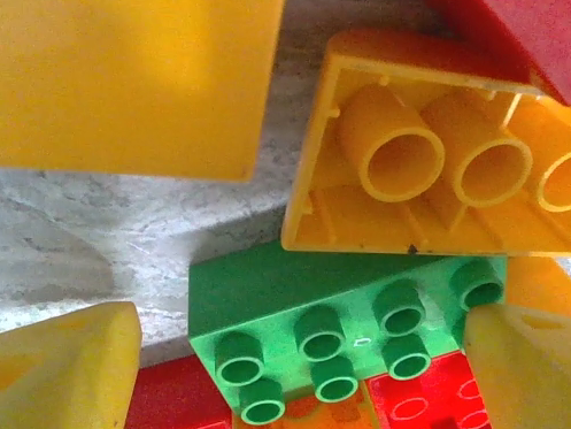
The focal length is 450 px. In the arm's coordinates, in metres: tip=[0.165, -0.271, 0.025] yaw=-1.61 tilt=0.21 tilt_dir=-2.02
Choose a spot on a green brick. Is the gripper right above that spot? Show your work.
Green brick: at (350, 315)
Going straight down, the gripper lands at: (303, 325)
Gap right in the image: about 0.009 m
Gap up in the image: about 0.005 m
Image right, in the arm's axes = (cos(yaw), sin(yaw)) = (cos(-1.61), sin(-1.61)) = (-0.039, -0.999)
Image up, in the arm's axes = (-sin(yaw), cos(yaw)) = (0.999, -0.039)
Move = gap right * image right + gap up * image up = 0.009 * (-0.039, -0.999) + 0.005 * (0.999, -0.039) = (0.005, -0.009) m
Target = tip + move = (0.165, -0.271) + (0.005, -0.009) = (0.170, -0.280) m
Distance to move = sqrt(0.005^2 + (-0.009)^2) = 0.010 m
Lined up (within 0.02 m)? 0.010 < 0.02, so yes
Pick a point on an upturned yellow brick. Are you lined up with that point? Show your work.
Upturned yellow brick: at (464, 167)
Going straight down, the gripper lands at: (303, 325)
Gap right in the image: about 0.024 m
Gap up in the image: about 0.040 m
Image right, in the arm's axes = (cos(yaw), sin(yaw)) = (cos(-1.61), sin(-1.61)) = (-0.039, -0.999)
Image up, in the arm's axes = (-sin(yaw), cos(yaw)) = (0.999, -0.039)
Move = gap right * image right + gap up * image up = 0.024 * (-0.039, -0.999) + 0.040 * (0.999, -0.039) = (0.039, -0.026) m
Target = tip + move = (0.165, -0.271) + (0.039, -0.026) = (0.204, -0.297) m
Distance to move = sqrt(0.039^2 + (-0.026)^2) = 0.047 m
Lined up (within 0.02 m)? 0.047 >= 0.02, so no
